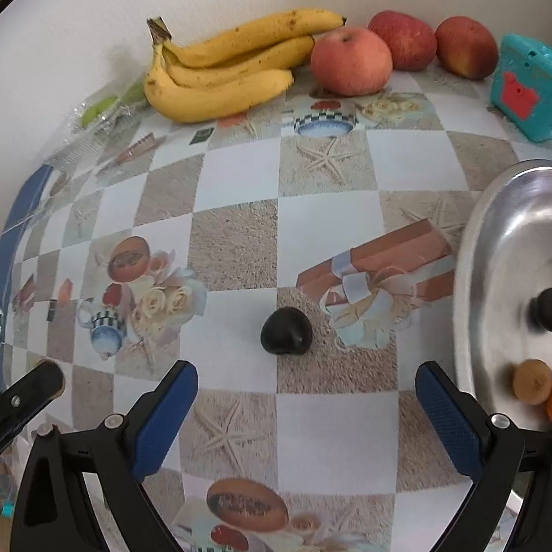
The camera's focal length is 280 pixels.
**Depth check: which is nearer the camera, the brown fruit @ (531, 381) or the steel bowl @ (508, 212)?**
brown fruit

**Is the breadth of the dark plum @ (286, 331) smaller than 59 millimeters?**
yes

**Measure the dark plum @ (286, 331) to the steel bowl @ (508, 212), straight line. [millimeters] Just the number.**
152

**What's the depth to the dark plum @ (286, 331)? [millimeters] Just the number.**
134

